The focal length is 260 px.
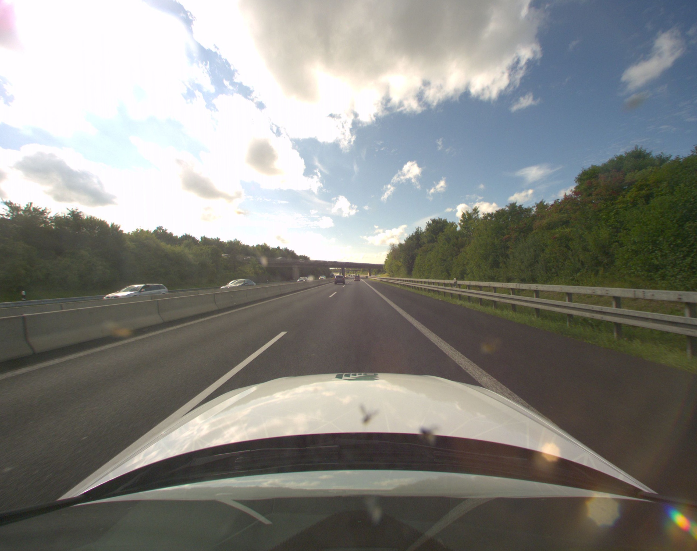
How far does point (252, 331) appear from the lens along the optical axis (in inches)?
296

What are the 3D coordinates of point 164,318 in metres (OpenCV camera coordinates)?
(-6.53, 1.52, 9.02)

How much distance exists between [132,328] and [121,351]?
8.70 ft

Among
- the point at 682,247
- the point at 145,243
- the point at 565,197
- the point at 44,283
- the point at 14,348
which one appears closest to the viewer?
the point at 14,348

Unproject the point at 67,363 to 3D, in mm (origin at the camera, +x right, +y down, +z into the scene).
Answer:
(-5349, 1651, 4877)

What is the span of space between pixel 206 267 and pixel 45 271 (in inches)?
1087

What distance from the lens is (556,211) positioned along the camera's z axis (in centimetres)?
1175

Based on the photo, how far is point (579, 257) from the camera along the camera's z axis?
11.0 meters

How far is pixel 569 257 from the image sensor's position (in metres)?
11.6

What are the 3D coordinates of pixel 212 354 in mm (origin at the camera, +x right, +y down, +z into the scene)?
(-2897, 1624, 5361)

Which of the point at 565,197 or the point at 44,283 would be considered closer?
the point at 565,197

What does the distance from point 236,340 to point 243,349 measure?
0.80m

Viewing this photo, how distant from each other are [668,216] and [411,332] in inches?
324

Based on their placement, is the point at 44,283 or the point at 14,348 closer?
the point at 14,348

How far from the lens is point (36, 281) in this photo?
914 inches

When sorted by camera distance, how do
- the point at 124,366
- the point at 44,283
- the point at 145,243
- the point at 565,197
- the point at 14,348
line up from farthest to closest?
the point at 145,243 → the point at 44,283 → the point at 565,197 → the point at 14,348 → the point at 124,366

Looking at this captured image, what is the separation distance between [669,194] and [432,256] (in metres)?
22.9

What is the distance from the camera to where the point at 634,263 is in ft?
27.4

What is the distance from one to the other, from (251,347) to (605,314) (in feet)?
26.0

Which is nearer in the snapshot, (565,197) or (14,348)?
(14,348)

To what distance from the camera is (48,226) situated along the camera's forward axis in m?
28.1

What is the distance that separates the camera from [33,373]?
14.3ft

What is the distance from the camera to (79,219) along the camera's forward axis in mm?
28006
